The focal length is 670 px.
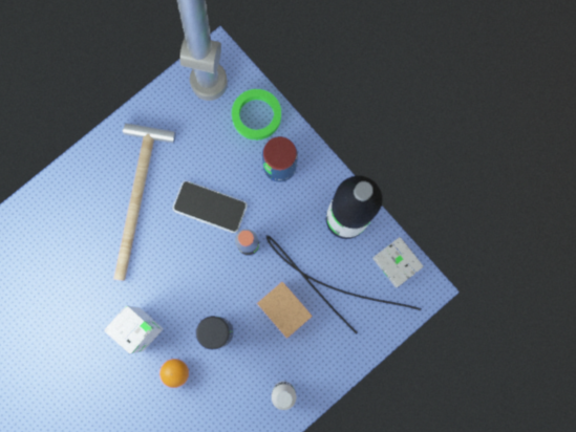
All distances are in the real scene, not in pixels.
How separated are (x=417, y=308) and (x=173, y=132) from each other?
25.39 inches

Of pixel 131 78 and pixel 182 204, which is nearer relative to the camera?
pixel 182 204

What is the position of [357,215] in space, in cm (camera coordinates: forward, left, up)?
(120.1, -12.4, 0.1)

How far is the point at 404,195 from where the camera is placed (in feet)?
6.95

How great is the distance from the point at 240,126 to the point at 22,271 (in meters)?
0.56

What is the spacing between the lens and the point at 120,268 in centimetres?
140.6

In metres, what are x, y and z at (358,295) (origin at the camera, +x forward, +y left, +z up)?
(1.422, -0.150, -0.169)

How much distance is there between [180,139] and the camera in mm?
1479

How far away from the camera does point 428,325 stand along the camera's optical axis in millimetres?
2053

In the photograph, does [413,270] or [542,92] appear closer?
[413,270]

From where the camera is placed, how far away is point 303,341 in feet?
4.63

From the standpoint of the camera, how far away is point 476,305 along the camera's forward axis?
2.06m

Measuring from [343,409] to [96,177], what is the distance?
1043mm

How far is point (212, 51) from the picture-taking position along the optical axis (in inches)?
51.56

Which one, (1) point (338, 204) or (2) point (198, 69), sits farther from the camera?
(2) point (198, 69)

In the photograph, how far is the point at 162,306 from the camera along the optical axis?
1419mm

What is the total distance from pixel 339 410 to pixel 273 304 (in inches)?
30.18
